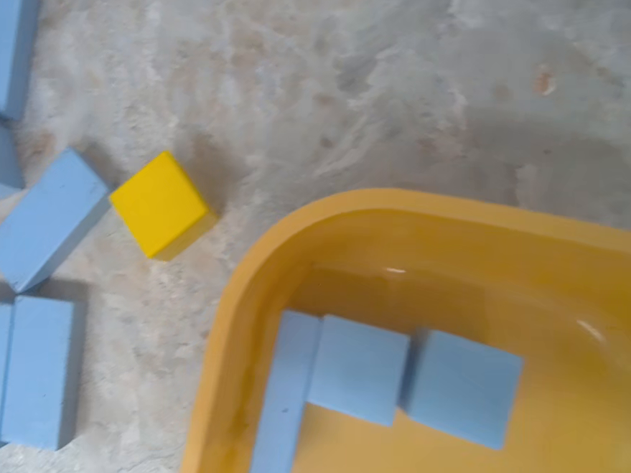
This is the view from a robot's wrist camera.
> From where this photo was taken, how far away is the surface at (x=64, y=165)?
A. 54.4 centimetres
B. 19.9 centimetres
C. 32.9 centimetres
B
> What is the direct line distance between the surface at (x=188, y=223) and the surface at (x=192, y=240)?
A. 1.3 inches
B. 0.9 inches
B
